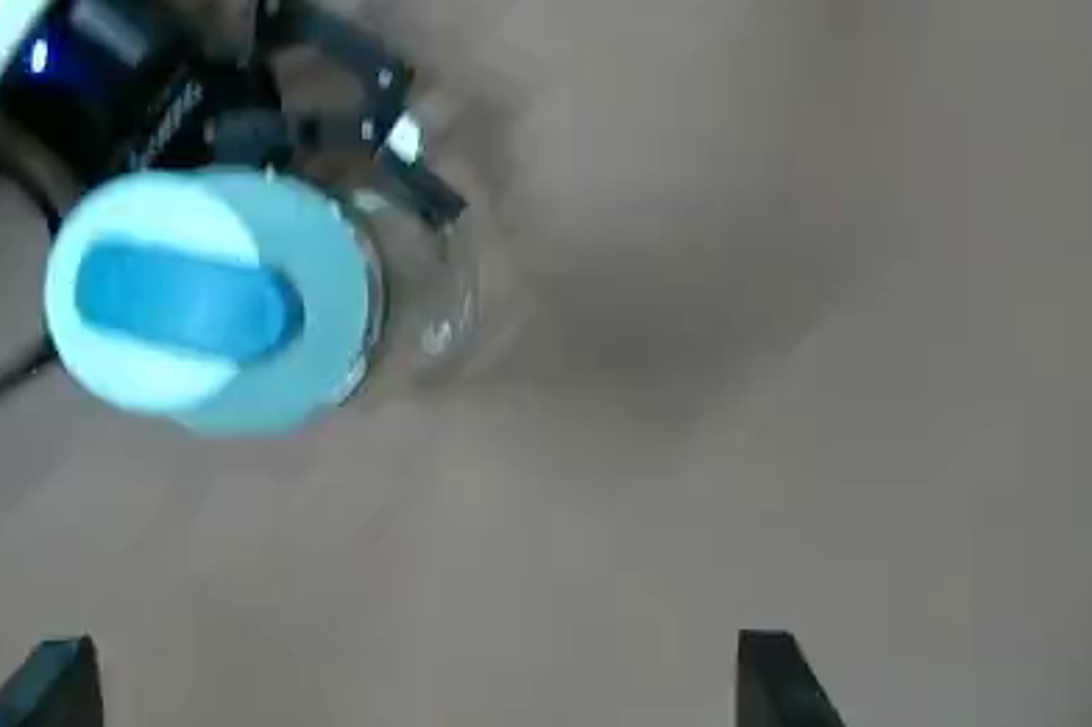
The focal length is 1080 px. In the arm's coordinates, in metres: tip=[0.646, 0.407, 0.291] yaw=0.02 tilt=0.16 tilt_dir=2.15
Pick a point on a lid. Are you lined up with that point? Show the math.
Lid: at (210, 293)
Where the gripper would land: (528, 413)
Offset right in the picture ≈ -0.056 m
Offset up in the picture ≈ 0.050 m
Picture right, in the arm's axes = (cos(yaw), sin(yaw)) = (cos(0.02), sin(0.02)) = (1.000, 0.020)
Picture up, in the arm's axes = (-sin(yaw), cos(yaw)) = (-0.020, 1.000)
Move = offset right × picture right + offset up × picture up = -0.056 × (1.000, 0.020) + 0.050 × (-0.020, 1.000) = (-0.057, 0.049) m
Goal = tip + move = (0.646, 0.407) + (-0.057, 0.049) = (0.589, 0.456) m
Length of the move = √((-0.057)² + 0.049²) = 0.075 m
Lined up (within 0.02 m)? 0.075 ≥ 0.02, so no
